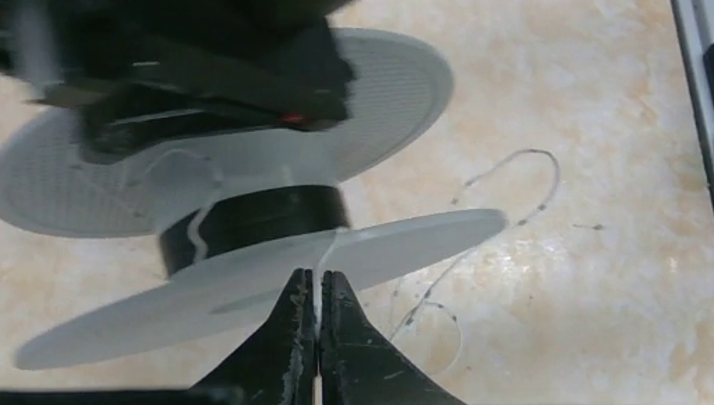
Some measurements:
Find the depth of point (532, 231). Round it.
The camera is 18 inches from point (532, 231).
What's the depth of point (171, 44) in this frame? Round it.
Its depth is about 4 inches.
Find the real distance, not the image one, between point (468, 273) and point (590, 37). Round it.
Approximately 9 inches.
Which of the two, point (248, 157) or point (468, 273), is further from the camera?
That would be point (468, 273).
What's the camera depth reading for point (590, 37)? Round it.
I'd say 20 inches.
Find the real distance, not the image one, between point (301, 213) and point (532, 231). Round it.
My estimate is 11 inches.
